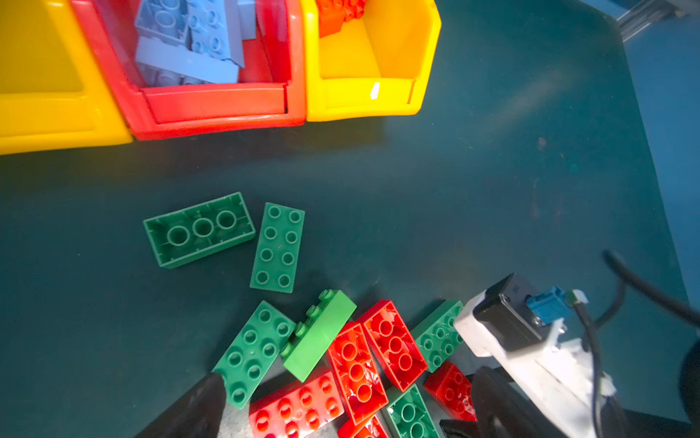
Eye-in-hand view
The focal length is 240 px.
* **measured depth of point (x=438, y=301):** 25 centimetres
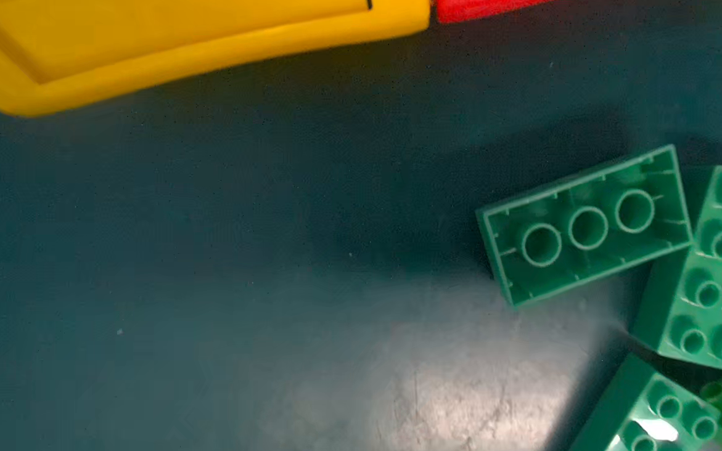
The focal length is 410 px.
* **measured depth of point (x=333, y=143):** 15 centimetres
